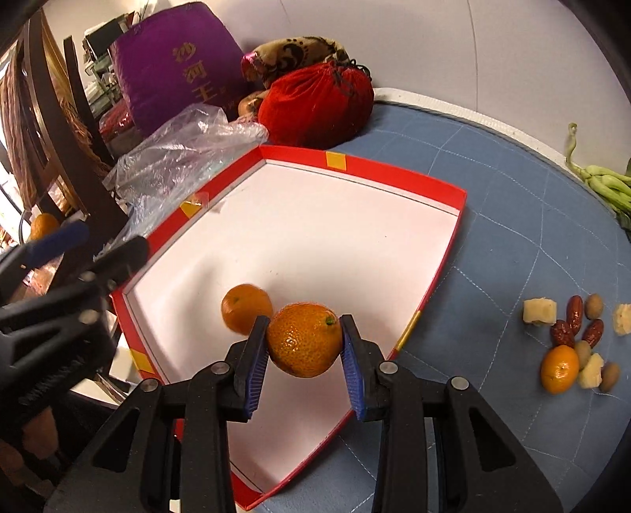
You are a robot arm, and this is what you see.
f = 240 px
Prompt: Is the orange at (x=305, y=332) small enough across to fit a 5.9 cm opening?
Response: Yes.

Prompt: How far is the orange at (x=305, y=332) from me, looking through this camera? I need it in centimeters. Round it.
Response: 10

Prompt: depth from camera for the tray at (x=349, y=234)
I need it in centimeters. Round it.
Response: 20

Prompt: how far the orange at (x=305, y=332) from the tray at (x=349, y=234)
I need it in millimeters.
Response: 121

